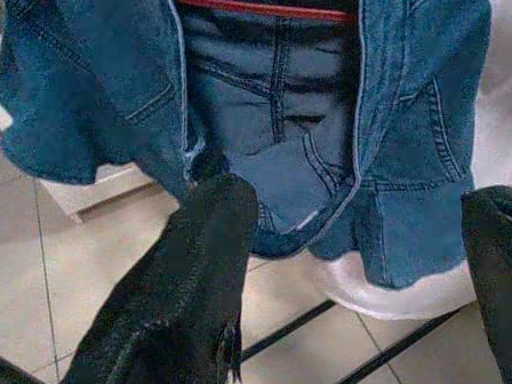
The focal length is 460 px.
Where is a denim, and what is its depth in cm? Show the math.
Position in the image: (274, 112)
Opposite edges: (1, 47), (473, 99)
Apparent size = sqrt((473 - 1)^2 + (99 - 47)^2) = 475 px
True size ≈ 36.1 cm
Depth = focal length * true size / apparent size = 460 * 36.1 / 475 = 35.0 cm
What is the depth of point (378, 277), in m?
0.405
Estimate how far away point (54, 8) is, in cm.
31.5
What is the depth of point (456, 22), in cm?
26.8
